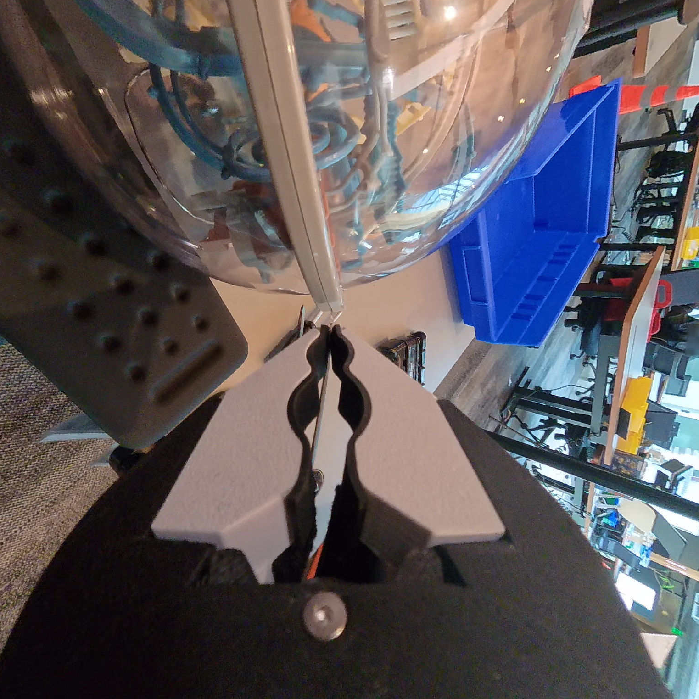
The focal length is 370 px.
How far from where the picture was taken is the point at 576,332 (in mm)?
4375

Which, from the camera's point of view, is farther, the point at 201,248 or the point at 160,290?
the point at 160,290

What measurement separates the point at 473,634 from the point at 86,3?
147 mm

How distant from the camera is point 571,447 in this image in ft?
10.823

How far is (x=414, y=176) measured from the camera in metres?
0.117

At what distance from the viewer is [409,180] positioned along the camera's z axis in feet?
0.386

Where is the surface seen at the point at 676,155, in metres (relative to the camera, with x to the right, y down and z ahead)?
(4.105, -2.440, 5.032)

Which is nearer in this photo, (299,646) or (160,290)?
(299,646)

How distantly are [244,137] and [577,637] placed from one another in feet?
0.404

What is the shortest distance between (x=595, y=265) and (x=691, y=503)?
4.015 m

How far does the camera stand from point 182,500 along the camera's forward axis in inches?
2.59

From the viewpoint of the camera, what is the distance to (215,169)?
0.109 metres

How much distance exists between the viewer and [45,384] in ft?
2.595

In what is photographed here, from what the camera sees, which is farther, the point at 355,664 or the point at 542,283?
the point at 542,283

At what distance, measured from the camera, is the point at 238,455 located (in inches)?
2.97

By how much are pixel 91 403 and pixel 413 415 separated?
0.185m

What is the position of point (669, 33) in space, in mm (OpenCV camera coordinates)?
(1173, -1164, 1485)

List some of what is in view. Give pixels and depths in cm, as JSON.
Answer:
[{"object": "ball", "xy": [389, 63], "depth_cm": 9.4}]
